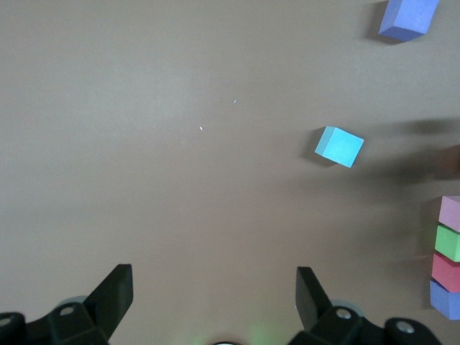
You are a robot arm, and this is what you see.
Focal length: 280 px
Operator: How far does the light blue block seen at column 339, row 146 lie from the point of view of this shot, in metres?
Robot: 0.526 metres.
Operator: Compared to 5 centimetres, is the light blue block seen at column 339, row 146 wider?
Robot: Yep.
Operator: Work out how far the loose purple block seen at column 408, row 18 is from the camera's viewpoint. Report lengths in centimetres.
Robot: 47.6 centimetres.
